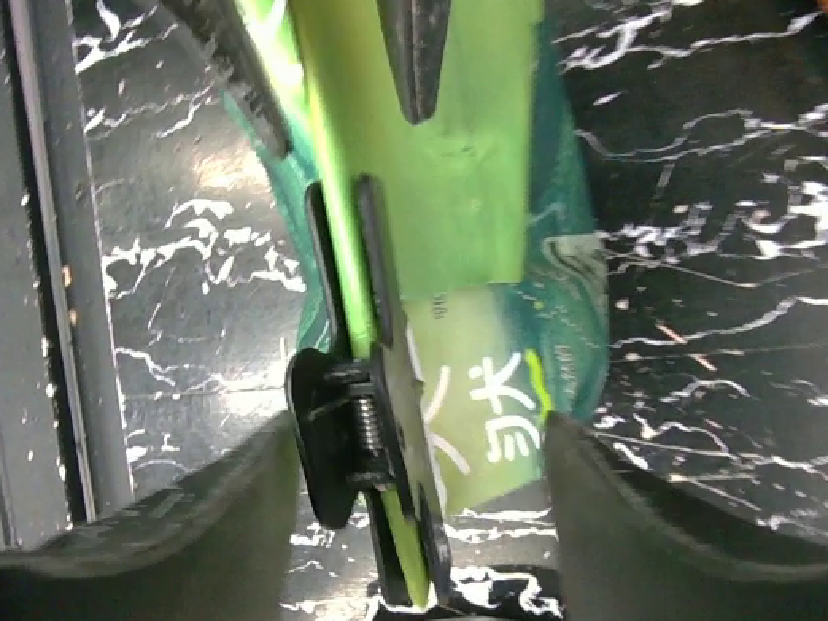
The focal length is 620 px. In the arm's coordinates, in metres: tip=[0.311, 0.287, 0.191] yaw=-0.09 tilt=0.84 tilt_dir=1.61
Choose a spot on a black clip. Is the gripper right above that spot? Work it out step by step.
Black clip: pixel (361, 437)
Where the gripper would land: (426, 430)
Offset right in the picture ≈ -0.009 m
Offset up in the picture ≈ 0.002 m
Picture right, in the arm's axes = (cos(yaw), sin(yaw)) = (cos(-0.09), sin(-0.09)) = (0.996, -0.090)
Picture up, in the arm's axes = (-sin(yaw), cos(yaw)) = (0.090, 0.996)
Move = offset right × picture right + offset up × picture up = -0.009 × (0.996, -0.090) + 0.002 × (0.090, 0.996) = (-0.009, 0.003) m
Goal = tip + move = (0.311, 0.287) + (-0.009, 0.003) = (0.302, 0.290) m
Distance to move = √((-0.009)² + 0.003²) = 0.009 m
Lined up (within 0.02 m)? 0.009 < 0.02, so yes
